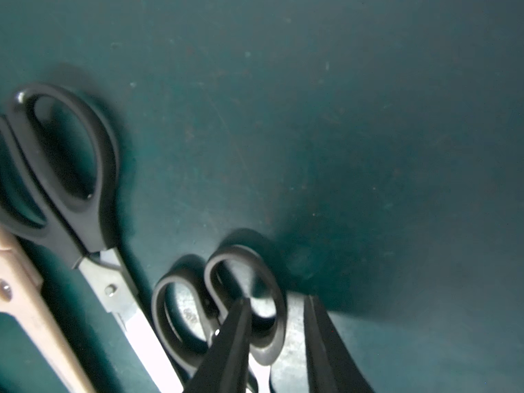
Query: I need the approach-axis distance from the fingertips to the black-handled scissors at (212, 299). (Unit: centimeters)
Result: 0.8 cm.
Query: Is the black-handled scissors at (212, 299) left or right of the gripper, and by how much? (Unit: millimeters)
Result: Left 25 mm.
